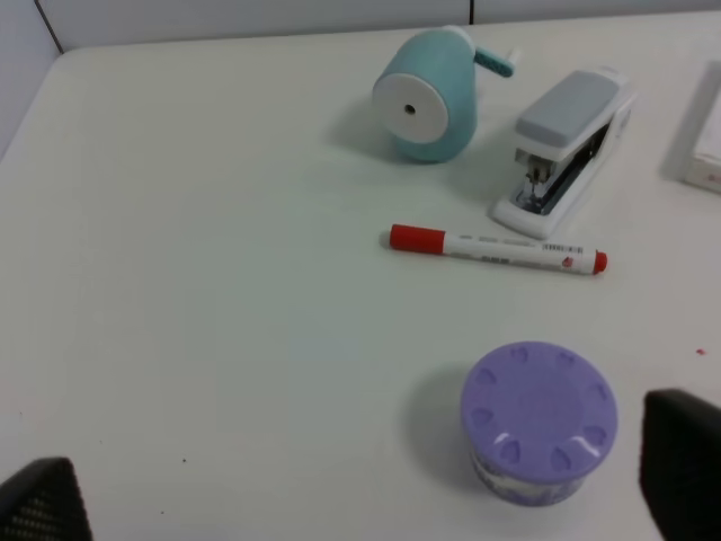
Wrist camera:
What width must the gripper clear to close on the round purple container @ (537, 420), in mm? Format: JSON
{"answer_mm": 76}
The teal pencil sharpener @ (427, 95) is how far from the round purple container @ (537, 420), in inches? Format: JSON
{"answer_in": 9.5}
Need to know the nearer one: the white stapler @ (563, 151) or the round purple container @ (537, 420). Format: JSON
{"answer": "round purple container"}
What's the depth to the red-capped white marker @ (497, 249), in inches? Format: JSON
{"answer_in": 18.4}
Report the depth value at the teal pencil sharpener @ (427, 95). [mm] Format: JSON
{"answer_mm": 478}
